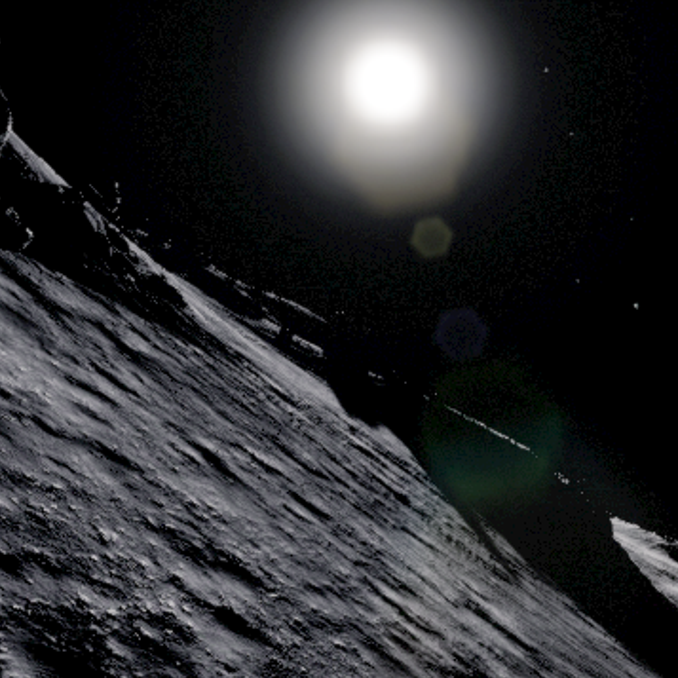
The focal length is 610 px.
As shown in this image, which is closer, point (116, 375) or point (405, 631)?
point (405, 631)

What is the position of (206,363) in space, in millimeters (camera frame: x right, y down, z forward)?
(-3464, 608, 17867)

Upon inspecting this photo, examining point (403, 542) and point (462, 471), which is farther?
point (462, 471)

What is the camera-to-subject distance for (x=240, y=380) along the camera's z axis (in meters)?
18.7

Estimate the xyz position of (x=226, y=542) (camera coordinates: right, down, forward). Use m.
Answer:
(-1.27, 2.47, 8.16)

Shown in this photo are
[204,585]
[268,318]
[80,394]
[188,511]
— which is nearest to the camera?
[204,585]

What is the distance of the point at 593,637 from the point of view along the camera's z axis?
16.4m

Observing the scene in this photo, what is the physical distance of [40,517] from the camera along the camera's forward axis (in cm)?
631

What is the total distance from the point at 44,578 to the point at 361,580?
209 inches

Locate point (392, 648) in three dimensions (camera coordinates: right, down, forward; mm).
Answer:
(768, 3905, 8146)

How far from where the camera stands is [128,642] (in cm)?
540

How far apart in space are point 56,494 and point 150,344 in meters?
9.08

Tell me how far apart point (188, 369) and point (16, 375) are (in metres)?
6.80

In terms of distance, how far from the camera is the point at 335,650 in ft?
23.7

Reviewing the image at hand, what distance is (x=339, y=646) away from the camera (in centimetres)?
736

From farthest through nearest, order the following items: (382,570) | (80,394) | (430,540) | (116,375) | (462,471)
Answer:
(462,471), (430,540), (116,375), (382,570), (80,394)

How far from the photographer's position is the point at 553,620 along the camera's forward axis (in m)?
15.3

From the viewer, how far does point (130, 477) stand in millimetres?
8234

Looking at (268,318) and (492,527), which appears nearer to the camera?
(492,527)

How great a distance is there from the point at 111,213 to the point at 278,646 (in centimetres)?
2848

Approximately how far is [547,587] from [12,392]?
1663 centimetres

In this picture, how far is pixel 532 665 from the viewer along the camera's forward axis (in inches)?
431

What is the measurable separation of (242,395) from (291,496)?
578cm
